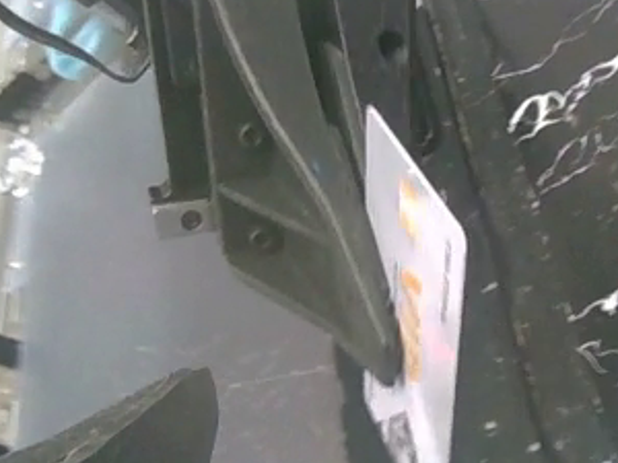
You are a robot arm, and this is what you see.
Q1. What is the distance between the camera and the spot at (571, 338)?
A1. 0.418m

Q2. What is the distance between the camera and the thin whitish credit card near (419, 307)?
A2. 0.180m

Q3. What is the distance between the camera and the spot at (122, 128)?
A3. 0.909m

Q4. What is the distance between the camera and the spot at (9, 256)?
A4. 0.994m

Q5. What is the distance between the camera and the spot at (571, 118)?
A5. 0.474m

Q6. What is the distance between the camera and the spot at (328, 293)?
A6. 0.219m

